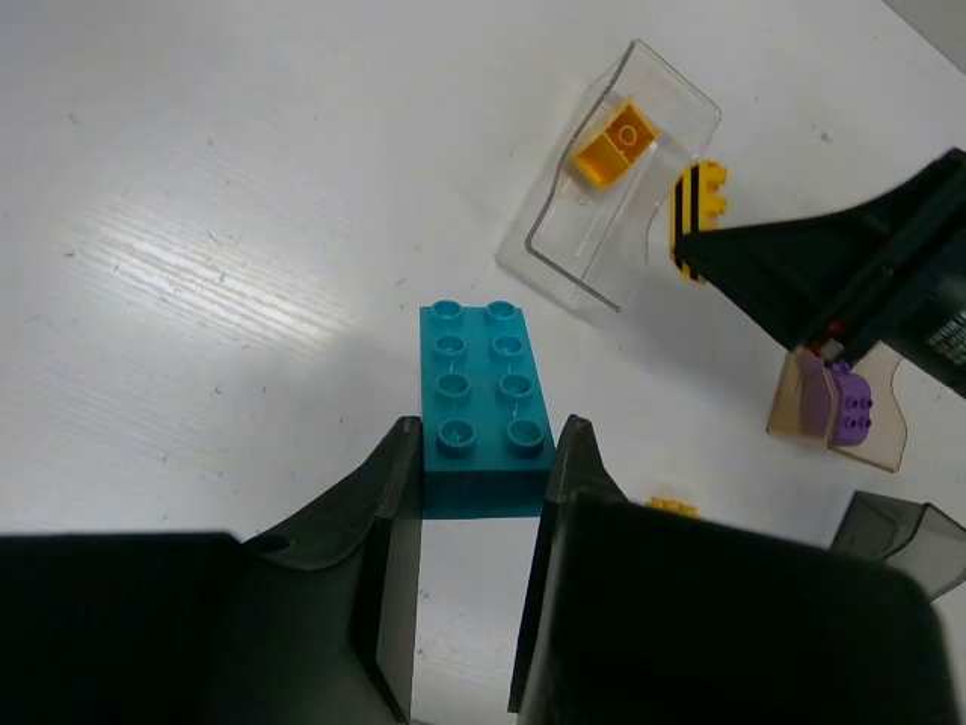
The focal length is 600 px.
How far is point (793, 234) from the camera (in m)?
0.277
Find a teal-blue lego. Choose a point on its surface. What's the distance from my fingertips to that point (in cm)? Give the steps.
Where the fingertips would meet: at (458, 434), depth ≈ 14.9 cm
Teal-blue lego: at (488, 438), depth ≈ 13.8 cm
Forward = object depth - fingertip depth = 13.8 - 14.9 = -1.1 cm
Right of the fingertips ≈ 0.7 cm
Down from the fingertips ≈ 0.0 cm
Straight-line distance = √(forward² + right² + down²) = √((-1.1)² + 0.7² + 0.0²) = 1.3 cm
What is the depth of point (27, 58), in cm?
32.2
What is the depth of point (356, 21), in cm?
37.9
